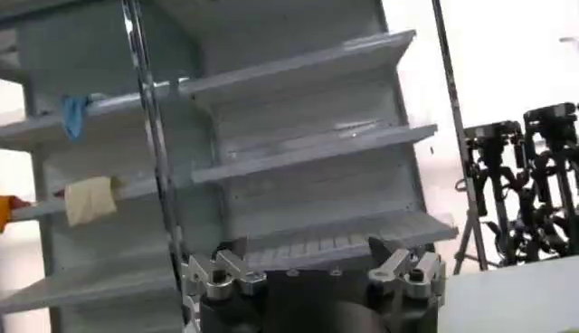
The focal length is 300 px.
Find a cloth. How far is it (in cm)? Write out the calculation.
Pixel: (89, 200)
Edges: (65, 206), (112, 195)
Span in the image = sqrt((112 - 65)**2 + (206 - 195)**2) = 48 px
Real span ~ 18.5 cm
Depth = focal length * real span / span in the image = 300 * 18.5 / 48 = 115.6 cm
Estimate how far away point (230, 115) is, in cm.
147.6
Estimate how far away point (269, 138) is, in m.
1.464
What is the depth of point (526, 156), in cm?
100.1
